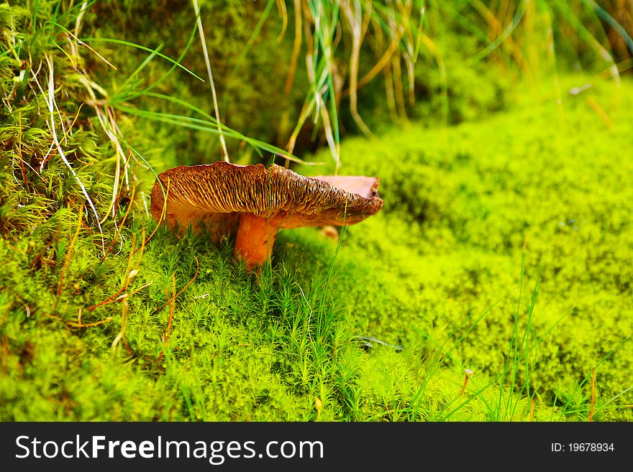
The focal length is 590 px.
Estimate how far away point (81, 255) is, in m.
0.202
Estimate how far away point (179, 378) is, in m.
0.189
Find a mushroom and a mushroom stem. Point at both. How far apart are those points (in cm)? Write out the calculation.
Mushroom: at (259, 202), depth: about 21.2 cm
Mushroom stem: at (254, 239), depth: about 23.1 cm
Offset across the image: about 1.4 cm
Depth offset = 23.1 - 21.2 = 1.9 cm
Straight-line distance = sqrt(offset across the image^2 + depth offset^2) = sqrt(1.4^2 + 1.9^2) = 2.4 cm
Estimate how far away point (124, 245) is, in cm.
21.5
